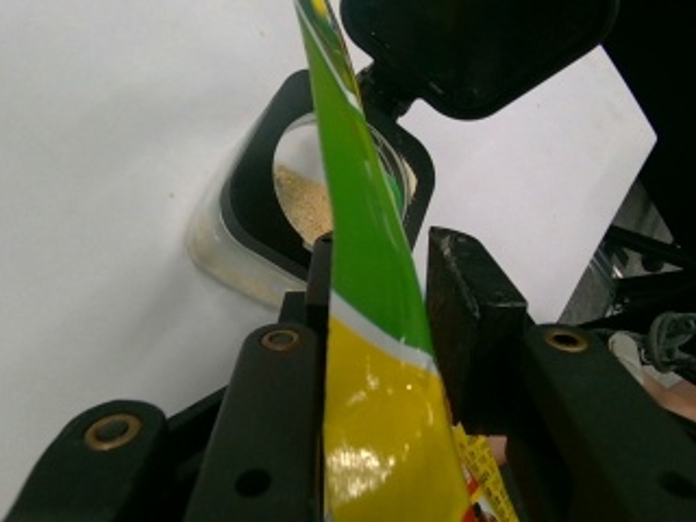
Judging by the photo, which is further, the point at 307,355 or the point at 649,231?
the point at 649,231

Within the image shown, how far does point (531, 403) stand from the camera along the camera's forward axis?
2.95 inches

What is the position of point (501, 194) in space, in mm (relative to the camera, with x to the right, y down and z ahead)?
(109, -47, 336)

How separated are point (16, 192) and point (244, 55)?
0.13 metres

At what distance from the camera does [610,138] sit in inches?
16.18

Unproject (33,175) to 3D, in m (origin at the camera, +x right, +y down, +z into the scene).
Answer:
(-0.133, -0.036, 0.198)

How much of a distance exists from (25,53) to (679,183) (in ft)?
4.75

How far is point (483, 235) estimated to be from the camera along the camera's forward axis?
322 millimetres

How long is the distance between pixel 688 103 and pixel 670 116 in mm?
51

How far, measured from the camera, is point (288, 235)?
16.2 centimetres

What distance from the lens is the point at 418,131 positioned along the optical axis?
307 mm

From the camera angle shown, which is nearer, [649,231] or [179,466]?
[179,466]

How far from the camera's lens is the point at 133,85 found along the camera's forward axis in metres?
0.22

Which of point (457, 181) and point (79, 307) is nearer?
point (79, 307)

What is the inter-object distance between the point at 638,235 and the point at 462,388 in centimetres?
152.4

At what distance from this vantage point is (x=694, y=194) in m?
1.22

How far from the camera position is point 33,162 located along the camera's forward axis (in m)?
0.20

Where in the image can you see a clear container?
(305, 196)
